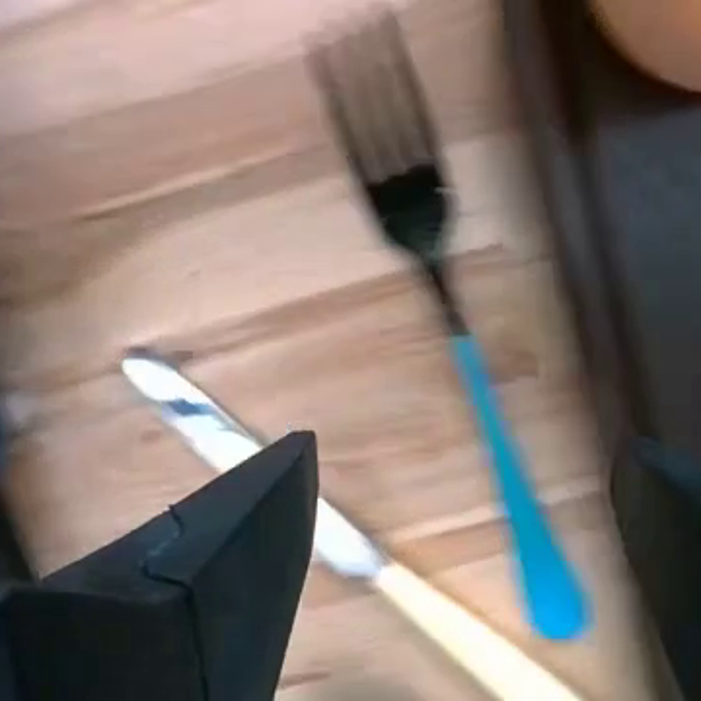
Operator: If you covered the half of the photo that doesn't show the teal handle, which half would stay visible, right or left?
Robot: Right.
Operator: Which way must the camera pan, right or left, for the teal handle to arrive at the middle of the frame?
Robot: Right.
